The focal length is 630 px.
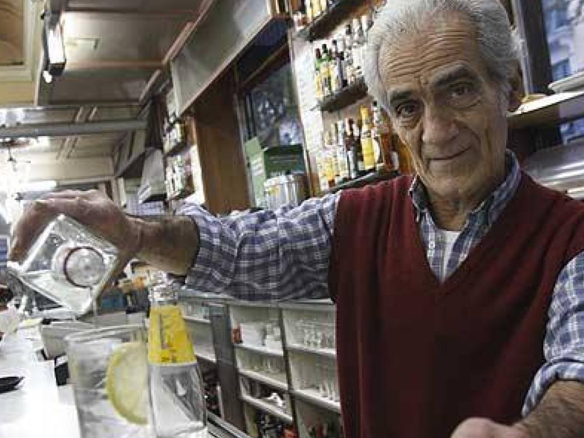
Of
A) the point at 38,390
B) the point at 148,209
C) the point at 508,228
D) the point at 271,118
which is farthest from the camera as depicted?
the point at 148,209

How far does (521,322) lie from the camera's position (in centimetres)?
110

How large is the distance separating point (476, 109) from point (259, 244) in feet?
1.68

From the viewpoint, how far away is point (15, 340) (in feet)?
11.6

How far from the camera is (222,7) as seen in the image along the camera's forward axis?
4147 mm

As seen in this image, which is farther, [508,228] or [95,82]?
[95,82]

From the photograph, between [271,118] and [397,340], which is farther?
[271,118]

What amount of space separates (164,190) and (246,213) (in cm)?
532

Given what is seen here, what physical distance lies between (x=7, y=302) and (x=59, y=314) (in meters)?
1.25

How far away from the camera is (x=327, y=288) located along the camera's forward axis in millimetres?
1463

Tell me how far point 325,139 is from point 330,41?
1.58ft

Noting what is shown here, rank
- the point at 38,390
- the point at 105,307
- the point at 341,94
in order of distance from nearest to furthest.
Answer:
the point at 38,390, the point at 341,94, the point at 105,307

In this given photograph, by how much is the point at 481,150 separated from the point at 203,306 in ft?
13.5

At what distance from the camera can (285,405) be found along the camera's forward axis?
3775 mm

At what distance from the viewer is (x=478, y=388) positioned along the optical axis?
1.14 meters

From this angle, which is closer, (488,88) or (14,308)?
(488,88)

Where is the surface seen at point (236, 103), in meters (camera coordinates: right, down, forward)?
(-0.48, -0.97, 5.37)

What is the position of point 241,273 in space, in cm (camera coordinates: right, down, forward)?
(-11, 12, 139)

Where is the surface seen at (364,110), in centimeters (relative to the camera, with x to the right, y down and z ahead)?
(32, -49, 293)

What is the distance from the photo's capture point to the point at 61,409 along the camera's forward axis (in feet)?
4.93

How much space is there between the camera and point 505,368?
3.60 ft

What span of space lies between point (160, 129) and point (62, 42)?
2550 millimetres

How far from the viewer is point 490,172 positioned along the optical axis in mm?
1204
